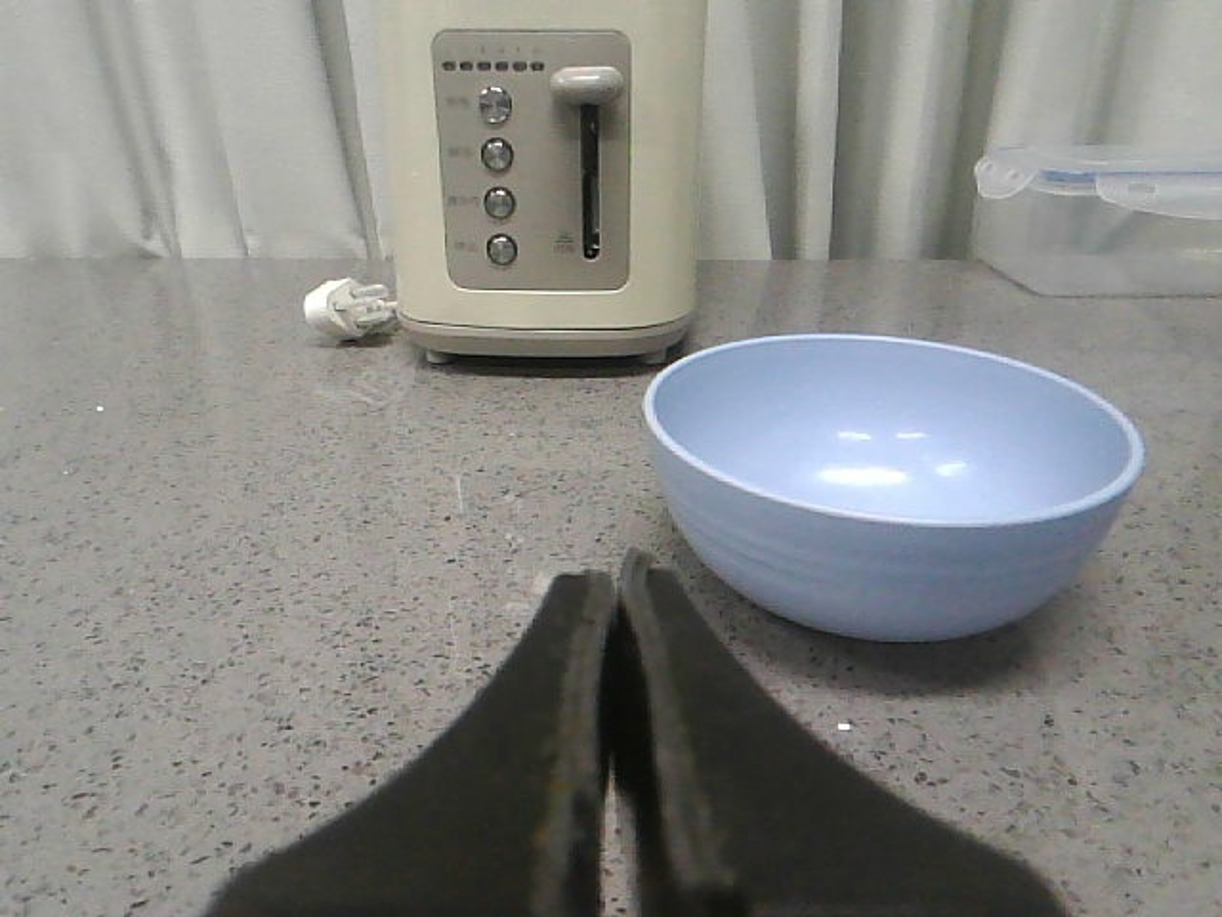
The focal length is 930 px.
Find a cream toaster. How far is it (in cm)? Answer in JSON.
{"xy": [539, 170], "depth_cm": 40.8}
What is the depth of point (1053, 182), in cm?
55.3
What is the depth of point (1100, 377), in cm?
45.2
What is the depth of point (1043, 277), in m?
0.576
